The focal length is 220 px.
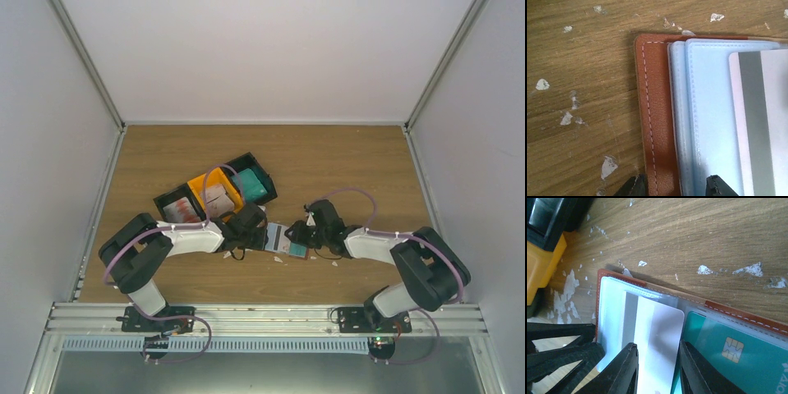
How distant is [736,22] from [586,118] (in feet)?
0.291

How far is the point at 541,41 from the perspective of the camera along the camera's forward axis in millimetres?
90

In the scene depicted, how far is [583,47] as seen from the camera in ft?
0.310

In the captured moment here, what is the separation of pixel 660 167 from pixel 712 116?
3.2cm

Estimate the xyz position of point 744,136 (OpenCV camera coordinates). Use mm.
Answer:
(40, 18, 99)

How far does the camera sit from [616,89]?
0.097 meters

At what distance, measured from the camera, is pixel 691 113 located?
0.307 feet

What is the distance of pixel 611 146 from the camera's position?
95 millimetres

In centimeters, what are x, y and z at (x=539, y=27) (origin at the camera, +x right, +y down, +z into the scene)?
(-4.6, -2.7, 9.1)

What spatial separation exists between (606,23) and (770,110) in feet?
0.281

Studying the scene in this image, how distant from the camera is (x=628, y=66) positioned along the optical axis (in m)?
0.099

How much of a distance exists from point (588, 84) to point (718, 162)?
0.065 meters

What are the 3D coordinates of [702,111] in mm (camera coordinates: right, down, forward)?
(20, 6, 94)

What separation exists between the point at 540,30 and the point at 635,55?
0.038 meters

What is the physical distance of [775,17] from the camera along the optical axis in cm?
12.3

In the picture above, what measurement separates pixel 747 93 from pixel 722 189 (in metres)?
0.047

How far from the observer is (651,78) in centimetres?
9.6

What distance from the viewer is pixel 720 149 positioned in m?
0.095
